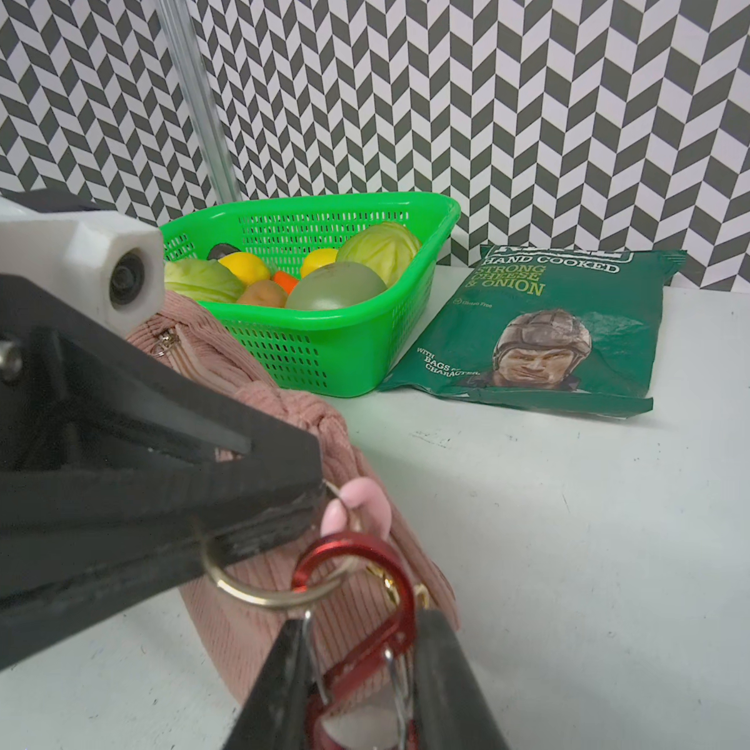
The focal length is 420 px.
If I wanted my jaws lined up with the dark green crisp packet, how far would I slide sideways? A rough figure will do. Don't use digits.
Right by sixteen centimetres.
Give the along-axis distance from the fingertip plane to the dark green crisp packet. A rough figure will do. Don't use digits.
Twenty-five centimetres.
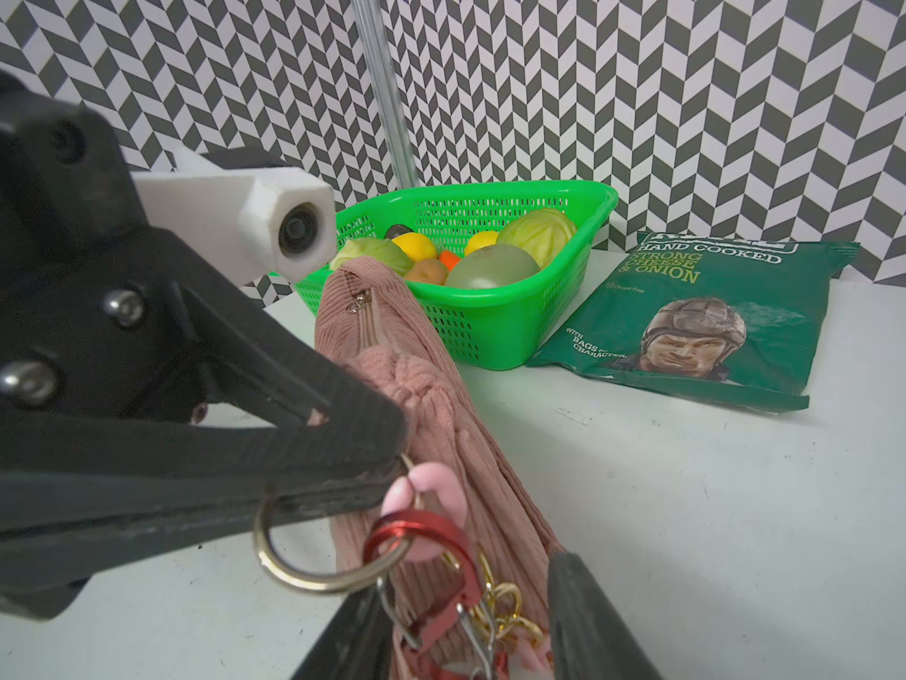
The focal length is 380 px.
If I wanted my jaws lined up with the dark green crisp packet, how far would I slide sideways? A rough figure will do. Don't use digits.
Right by twenty centimetres.
Give the along-axis distance from the fingertip plane to the dark green crisp packet. A rough figure will do. Don't use digits.
Twenty-two centimetres.
